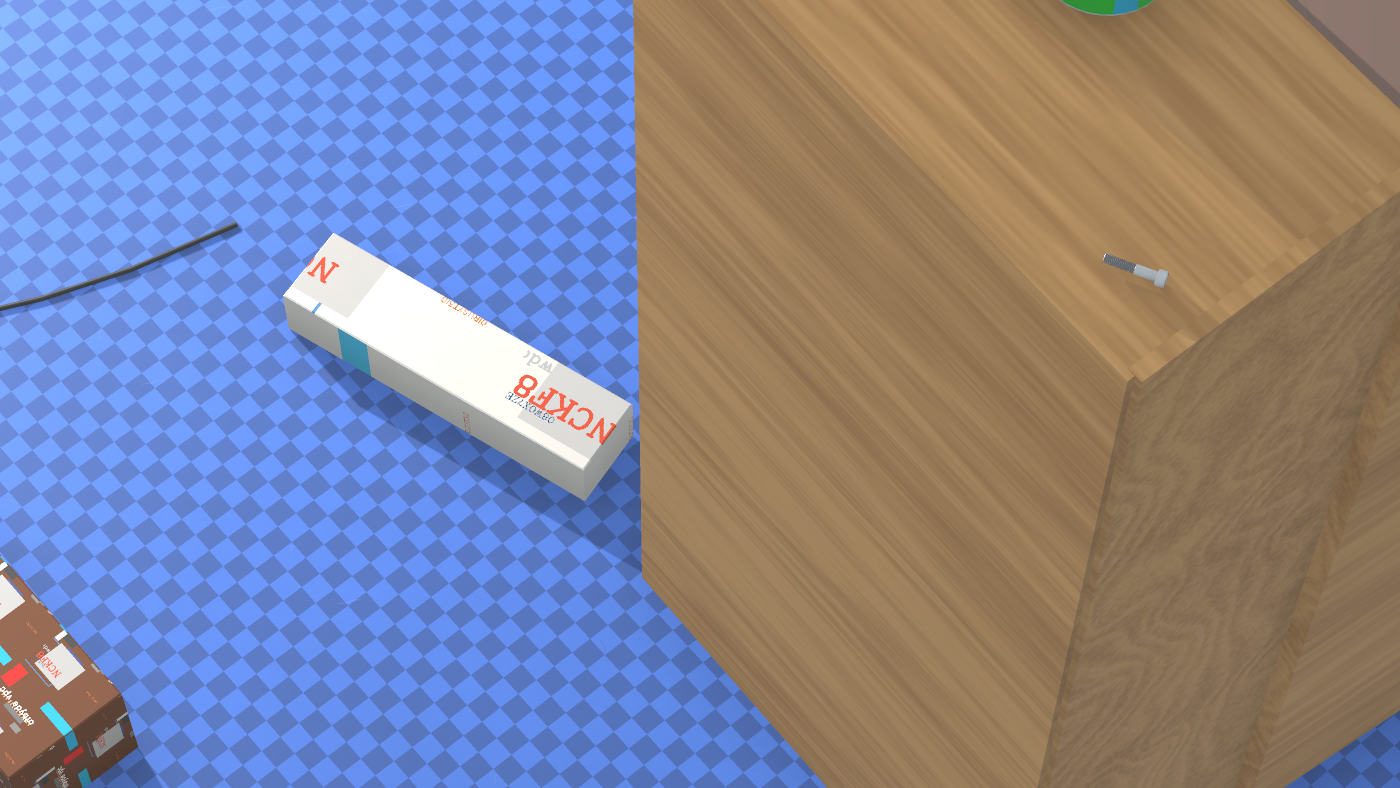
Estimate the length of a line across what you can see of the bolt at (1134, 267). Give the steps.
Physical span ≈ 2.4 cm
Opposite edges: (1105, 256), (1166, 280)
Apparent span = √((1166 − 1105)² + (280 − 256)²) = 66 px
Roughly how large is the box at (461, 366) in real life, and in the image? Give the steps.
Physical span ≈ 19.9 cm
Opposite edges: (301, 273), (616, 457)
Apparent span = √((616 − 301)² + (457 − 273)²) = 365 px
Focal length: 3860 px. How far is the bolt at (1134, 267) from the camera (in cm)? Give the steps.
Distance = focal length × physical span / apparent span = 3860 × 2.4 / 66 = 140.4 cm
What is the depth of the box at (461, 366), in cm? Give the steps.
Distance = focal length × physical span / apparent span = 3860 × 19.9 / 365 = 210.4 cm
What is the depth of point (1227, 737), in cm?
186.8
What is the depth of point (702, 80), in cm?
154.2
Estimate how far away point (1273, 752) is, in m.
1.908
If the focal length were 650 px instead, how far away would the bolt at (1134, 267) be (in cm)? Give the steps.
Distance = focal length × physical span / apparent span = 650 × 2.4 / 66 = 23.6 cm
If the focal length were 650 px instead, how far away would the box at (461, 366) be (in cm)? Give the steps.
Distance = focal length × physical span / apparent span = 650 × 19.9 / 365 = 35.4 cm
